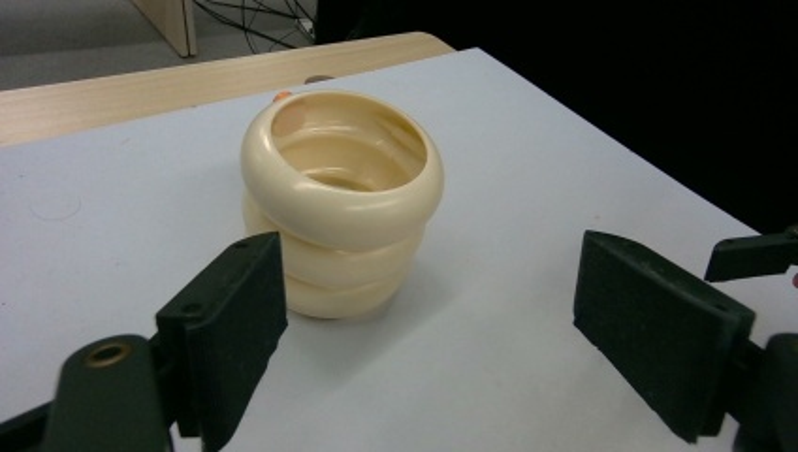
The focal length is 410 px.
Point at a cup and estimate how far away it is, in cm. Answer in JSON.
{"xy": [341, 198], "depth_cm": 17.9}
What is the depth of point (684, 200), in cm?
43.8
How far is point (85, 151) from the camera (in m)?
0.29
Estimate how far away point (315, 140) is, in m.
0.24
